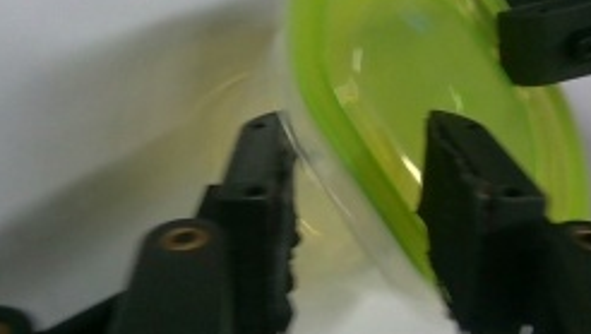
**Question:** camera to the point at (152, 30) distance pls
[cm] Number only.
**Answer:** 16.8

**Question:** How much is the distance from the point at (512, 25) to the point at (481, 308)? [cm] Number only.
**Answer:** 9.5

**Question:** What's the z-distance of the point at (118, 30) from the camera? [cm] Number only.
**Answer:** 16.2

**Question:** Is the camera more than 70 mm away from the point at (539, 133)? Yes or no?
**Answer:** yes

